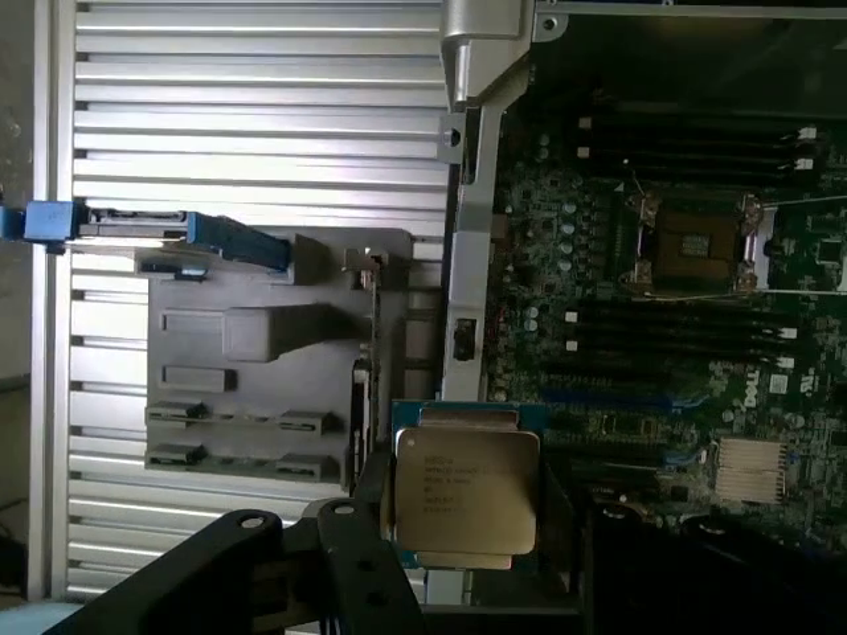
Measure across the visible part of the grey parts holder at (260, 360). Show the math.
True span ≈ 21.4 cm
Edge pixels: (148, 340), (402, 360)
Span in pixels = √((402 − 148)² + (360 − 340)²) = 255 px
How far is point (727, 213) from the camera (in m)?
0.369
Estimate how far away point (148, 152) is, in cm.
43.5
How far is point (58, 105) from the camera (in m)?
0.443
